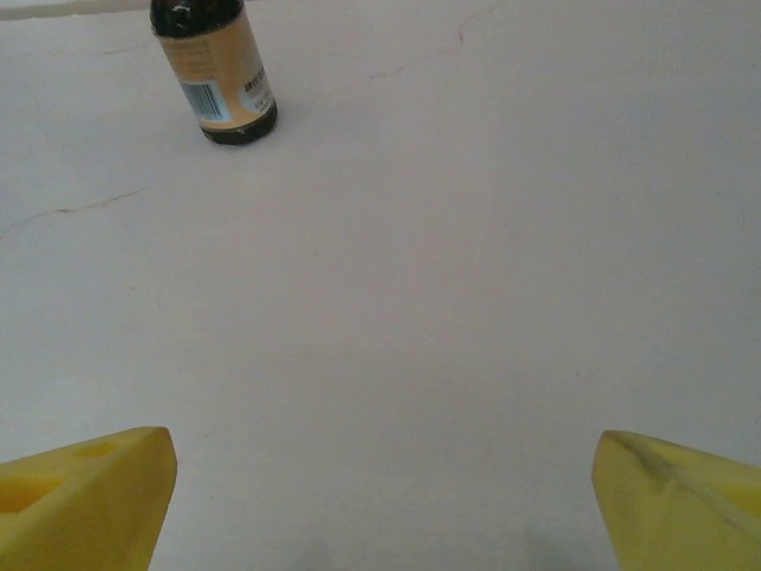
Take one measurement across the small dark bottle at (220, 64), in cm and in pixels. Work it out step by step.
Physical size ~ 4.2 cm
Edges: (177, 78), (258, 52)
Size in the image = sqrt((258 - 177)**2 + (78 - 52)**2) = 85 px
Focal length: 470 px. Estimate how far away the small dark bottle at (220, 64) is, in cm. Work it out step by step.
Distance = focal length * physical size / size in the image = 470 * 4.2 / 85 = 23.2 cm
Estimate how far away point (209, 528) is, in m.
0.144
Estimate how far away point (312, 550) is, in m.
0.137
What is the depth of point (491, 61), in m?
0.273
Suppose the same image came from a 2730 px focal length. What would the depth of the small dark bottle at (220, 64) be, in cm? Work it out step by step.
Distance = focal length * physical size / size in the image = 2730 * 4.2 / 85 = 134.9 cm
